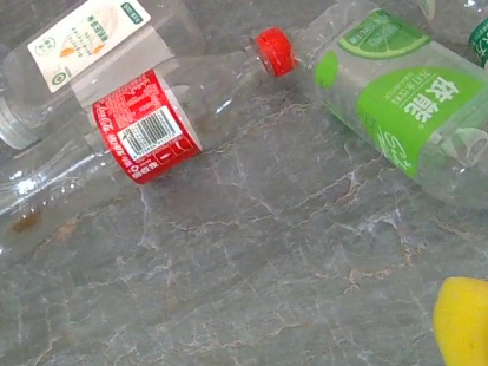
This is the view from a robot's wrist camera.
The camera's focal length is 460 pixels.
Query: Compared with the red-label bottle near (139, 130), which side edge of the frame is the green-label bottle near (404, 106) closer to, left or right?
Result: right
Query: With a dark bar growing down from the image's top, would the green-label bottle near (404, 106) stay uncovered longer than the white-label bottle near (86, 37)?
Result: yes
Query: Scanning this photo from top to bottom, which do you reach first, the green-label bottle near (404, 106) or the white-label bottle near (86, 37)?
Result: the white-label bottle
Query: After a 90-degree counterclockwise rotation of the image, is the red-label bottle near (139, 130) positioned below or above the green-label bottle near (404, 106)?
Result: below
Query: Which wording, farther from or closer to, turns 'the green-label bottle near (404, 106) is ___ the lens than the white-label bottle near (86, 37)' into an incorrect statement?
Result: farther from
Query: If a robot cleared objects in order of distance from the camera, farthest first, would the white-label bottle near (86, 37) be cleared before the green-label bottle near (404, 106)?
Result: yes
